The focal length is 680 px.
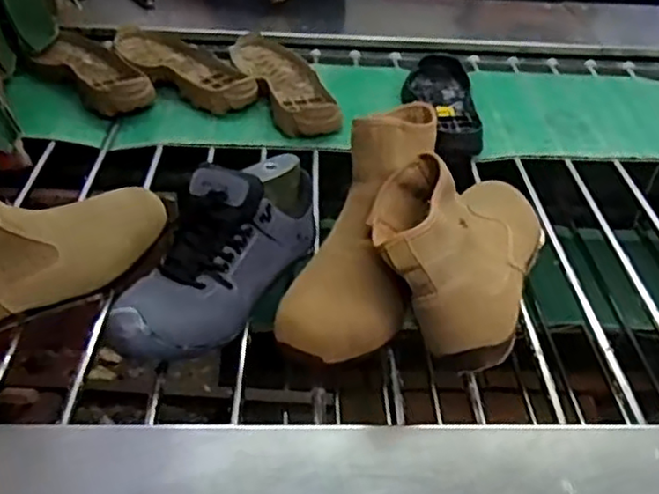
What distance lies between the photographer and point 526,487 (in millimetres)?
486

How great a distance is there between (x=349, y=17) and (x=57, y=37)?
2.325 feet

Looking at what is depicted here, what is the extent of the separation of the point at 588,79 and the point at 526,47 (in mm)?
122

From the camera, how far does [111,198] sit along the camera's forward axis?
2.234ft

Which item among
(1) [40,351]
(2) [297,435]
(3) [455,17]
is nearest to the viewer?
(2) [297,435]

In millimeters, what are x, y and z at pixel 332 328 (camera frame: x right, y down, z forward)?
(3, 69, 576)

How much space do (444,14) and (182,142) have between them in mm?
888

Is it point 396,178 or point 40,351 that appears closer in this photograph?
point 396,178

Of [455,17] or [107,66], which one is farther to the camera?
[455,17]

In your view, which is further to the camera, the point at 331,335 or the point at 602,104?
the point at 602,104

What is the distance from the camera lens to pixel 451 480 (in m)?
0.490

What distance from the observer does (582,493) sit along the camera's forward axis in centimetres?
48.8

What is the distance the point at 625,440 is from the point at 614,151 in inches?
21.27

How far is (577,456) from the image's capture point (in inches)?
20.15

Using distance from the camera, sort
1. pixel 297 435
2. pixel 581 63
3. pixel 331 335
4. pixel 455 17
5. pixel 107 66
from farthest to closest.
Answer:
1. pixel 455 17
2. pixel 581 63
3. pixel 107 66
4. pixel 331 335
5. pixel 297 435

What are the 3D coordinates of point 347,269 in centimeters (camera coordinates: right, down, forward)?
(1.6, 2.0, 60.2)

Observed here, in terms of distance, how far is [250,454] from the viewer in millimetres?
510

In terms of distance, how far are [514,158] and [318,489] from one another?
0.592 meters

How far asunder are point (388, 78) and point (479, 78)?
150 mm

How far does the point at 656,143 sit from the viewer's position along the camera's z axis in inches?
38.40

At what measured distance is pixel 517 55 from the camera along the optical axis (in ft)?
3.915

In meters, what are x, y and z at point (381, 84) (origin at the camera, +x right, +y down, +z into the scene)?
(0.083, -0.258, 1.082)

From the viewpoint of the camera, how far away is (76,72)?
0.975m
